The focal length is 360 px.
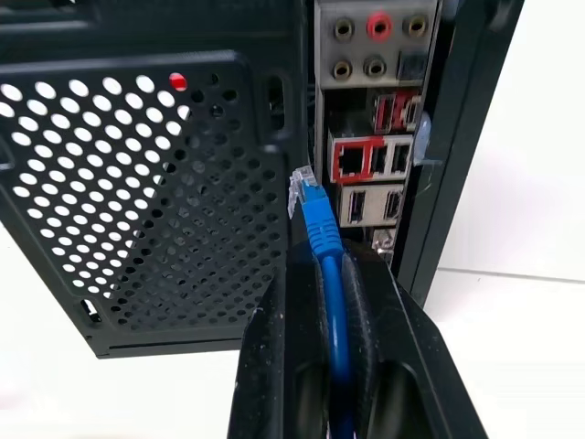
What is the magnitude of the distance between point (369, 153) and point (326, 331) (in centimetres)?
8.3

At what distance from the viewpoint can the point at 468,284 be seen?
24.5 cm

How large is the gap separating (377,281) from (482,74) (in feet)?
0.277

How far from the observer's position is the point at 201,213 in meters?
0.139

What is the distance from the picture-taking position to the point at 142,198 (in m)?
0.132

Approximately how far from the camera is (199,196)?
134mm

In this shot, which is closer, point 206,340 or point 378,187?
point 378,187

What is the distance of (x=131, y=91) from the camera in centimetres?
10.8

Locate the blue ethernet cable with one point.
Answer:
(320, 229)

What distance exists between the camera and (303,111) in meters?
0.118

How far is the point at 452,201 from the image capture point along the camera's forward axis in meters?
0.142

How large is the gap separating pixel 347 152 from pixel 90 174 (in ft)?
0.295

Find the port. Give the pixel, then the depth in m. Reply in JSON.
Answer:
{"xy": [348, 163], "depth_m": 0.130}

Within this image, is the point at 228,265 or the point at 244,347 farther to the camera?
the point at 228,265

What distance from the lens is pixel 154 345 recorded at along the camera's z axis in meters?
0.192

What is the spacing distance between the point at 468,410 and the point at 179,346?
0.562 feet

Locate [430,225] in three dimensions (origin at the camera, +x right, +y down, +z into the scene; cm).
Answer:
(5.8, 0.2, 14.9)

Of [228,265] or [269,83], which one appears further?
[228,265]

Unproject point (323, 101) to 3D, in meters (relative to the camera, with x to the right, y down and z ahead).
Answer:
(0.011, -0.040, 0.123)
